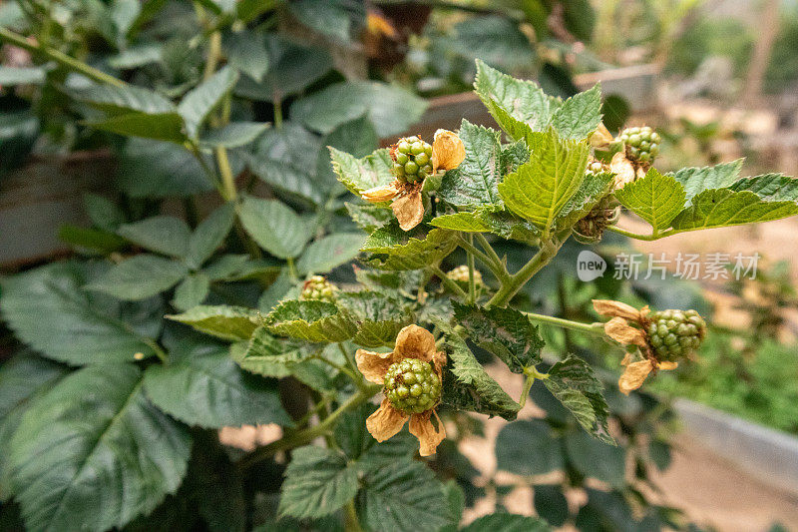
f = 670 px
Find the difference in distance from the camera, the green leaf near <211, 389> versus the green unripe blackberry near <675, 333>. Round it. 11 cm
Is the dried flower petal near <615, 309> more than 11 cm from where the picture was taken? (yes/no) yes
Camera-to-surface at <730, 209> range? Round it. 16 cm
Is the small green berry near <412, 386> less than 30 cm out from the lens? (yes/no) yes
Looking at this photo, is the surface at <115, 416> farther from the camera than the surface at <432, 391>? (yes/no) yes
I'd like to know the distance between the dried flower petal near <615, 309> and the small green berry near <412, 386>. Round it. 6 cm
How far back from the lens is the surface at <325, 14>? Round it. 39 cm
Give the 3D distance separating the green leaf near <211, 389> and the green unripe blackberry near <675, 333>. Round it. 19 cm
